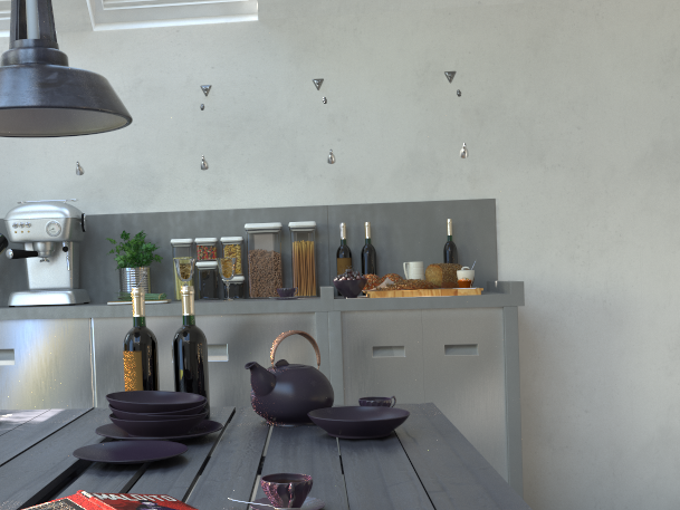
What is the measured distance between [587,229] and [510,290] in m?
0.78

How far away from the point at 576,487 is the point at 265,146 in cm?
214

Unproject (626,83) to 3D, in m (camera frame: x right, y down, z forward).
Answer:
(1.29, -0.77, 4.72)

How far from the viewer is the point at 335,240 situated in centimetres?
466

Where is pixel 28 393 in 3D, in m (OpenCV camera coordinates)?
(-1.35, 0.60, 4.08)

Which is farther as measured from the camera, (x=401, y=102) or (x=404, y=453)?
(x=401, y=102)

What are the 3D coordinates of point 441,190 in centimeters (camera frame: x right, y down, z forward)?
(47, -30, 469)

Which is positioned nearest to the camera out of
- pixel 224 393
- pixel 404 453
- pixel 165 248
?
pixel 404 453

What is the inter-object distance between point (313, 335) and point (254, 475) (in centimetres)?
234

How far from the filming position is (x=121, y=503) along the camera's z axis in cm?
147

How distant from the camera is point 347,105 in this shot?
15.4 feet

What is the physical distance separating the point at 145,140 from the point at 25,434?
2597mm

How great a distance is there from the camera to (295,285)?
4.53 meters

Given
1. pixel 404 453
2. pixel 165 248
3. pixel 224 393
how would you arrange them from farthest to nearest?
1. pixel 165 248
2. pixel 224 393
3. pixel 404 453

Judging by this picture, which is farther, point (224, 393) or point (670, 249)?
point (670, 249)

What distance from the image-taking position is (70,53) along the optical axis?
465 centimetres

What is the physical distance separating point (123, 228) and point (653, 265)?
2453mm

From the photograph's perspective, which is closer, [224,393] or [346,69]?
[224,393]

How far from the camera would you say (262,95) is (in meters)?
4.68

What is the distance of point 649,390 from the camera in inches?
185

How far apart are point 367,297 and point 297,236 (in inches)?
20.1

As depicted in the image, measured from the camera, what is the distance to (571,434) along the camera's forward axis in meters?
4.69

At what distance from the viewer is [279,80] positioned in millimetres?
4679
